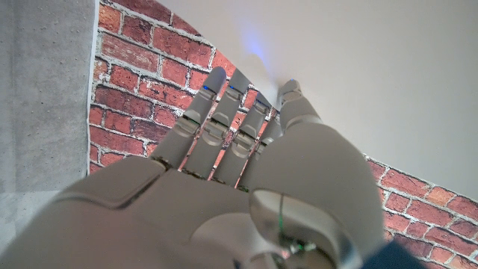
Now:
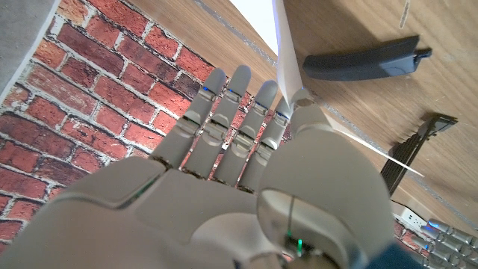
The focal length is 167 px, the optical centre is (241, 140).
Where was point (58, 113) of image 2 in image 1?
[132, 77]
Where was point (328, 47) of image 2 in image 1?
out of view
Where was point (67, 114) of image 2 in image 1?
[139, 76]
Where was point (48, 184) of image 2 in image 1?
[144, 142]
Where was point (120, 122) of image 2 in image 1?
[183, 72]
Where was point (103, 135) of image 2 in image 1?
[172, 89]
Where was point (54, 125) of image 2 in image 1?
[133, 88]
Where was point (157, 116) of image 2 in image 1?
[215, 56]
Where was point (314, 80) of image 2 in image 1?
out of view
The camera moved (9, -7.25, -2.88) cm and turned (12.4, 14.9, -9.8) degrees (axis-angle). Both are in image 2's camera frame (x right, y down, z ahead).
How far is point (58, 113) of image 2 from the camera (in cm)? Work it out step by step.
Match in image 1: (132, 77)
Lens distortion: small, but non-square pixels can throw off triangulation
Depth by eye ≈ 49.0 cm
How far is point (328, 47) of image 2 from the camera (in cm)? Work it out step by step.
Match in image 1: out of view, so can't triangulate
Depth by eye ≈ 21.7 cm
